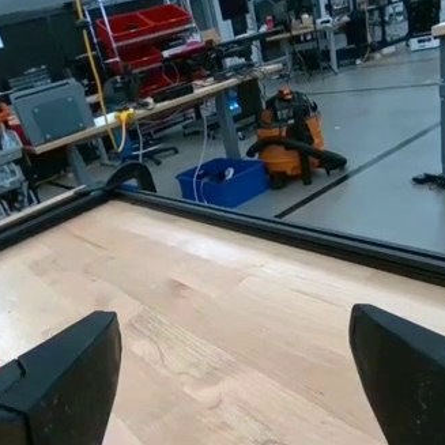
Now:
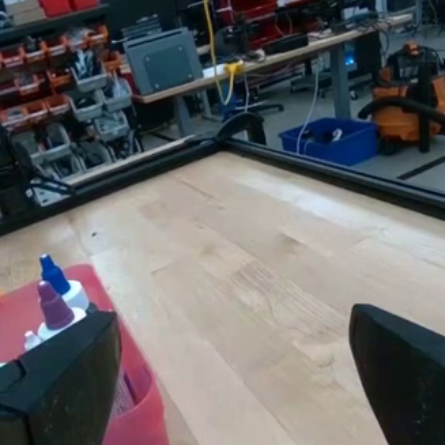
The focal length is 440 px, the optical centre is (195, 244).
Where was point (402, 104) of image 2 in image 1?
[283, 142]
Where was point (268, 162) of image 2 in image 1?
[157, 208]
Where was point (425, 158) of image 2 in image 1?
[308, 190]
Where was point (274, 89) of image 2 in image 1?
[167, 133]
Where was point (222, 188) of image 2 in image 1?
[113, 238]
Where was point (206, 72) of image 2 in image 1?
[97, 121]
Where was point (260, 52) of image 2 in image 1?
[149, 100]
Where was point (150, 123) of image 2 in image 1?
[47, 172]
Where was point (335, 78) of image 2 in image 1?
[222, 121]
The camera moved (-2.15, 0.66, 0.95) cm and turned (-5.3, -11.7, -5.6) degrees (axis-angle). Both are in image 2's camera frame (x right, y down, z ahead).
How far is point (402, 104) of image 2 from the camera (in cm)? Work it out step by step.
Same point in image 1: (283, 142)
Lens distortion: small
Without the rotation = (283, 142) rotated by (5.3, 11.7, 5.6) degrees = (399, 104)
Parallax in x = 399 - 402 = -3 px, too small to triangulate
Depth by eye ≈ 234.7 cm
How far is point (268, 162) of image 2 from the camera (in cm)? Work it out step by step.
Same point in image 1: (157, 208)
Lens distortion: small
Without the rotation = (157, 208) rotated by (5.3, 11.7, 5.6) degrees = (253, 167)
Parallax in x = 253 - 268 = -15 px
Pixels from centre = 253 - 195 = 58 px
Depth = (focal length · move right - pixels from centre · move ahead) / parallax = (440 · (-2.15) - 58 · 0.95) / (-15) = (-946 - 55.1) / (-15) = -1001.1 / (-15) = 66.7 cm
